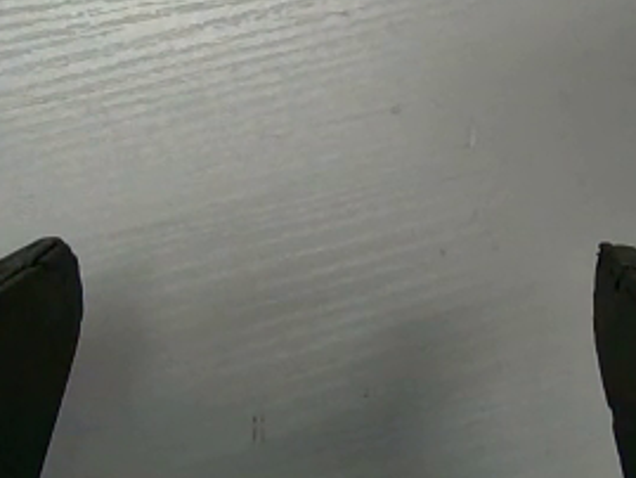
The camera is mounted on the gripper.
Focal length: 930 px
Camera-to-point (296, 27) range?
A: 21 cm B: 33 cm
A

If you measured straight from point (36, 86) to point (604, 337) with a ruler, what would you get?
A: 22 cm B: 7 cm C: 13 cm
C

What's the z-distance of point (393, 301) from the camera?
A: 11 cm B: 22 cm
B

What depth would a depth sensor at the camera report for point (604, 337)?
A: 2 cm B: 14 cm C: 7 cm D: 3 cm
B

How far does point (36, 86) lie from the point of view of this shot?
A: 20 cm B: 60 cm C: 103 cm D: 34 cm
A

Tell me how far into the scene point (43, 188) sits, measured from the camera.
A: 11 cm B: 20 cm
B

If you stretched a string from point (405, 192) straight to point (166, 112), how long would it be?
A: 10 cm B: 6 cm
B

